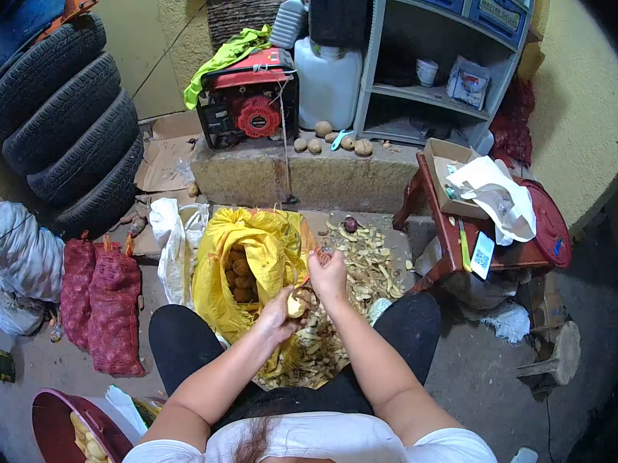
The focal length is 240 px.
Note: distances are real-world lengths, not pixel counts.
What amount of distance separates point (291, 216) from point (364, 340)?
1.703ft

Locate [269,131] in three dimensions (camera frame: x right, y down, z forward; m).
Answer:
(-0.147, -0.377, 0.841)

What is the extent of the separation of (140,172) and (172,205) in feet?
1.524

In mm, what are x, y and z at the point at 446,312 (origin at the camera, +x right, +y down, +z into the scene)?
(574, 328, 832)

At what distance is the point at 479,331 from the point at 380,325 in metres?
0.745

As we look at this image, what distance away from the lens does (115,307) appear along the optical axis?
699 millimetres

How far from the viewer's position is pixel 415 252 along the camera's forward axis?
104.5cm

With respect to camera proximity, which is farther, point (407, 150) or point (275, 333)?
point (407, 150)

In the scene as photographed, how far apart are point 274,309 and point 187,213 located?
0.645m

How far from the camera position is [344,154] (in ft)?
2.844

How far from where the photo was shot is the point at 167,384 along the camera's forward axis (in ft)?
1.122

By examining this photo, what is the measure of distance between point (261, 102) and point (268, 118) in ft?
0.214

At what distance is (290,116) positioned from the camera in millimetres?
836

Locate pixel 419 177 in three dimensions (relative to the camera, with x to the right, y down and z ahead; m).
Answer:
(0.429, -0.209, 0.838)

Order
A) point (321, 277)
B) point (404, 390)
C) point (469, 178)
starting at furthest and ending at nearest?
point (469, 178) → point (321, 277) → point (404, 390)

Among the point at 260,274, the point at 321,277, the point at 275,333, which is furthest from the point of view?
the point at 260,274

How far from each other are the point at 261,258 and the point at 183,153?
983 mm

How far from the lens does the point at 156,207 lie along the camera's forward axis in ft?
2.310

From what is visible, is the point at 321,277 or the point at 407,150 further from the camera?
the point at 407,150

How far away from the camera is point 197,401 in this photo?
0.860ft

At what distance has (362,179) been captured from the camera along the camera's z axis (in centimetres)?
95.1

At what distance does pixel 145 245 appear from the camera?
90.5 centimetres
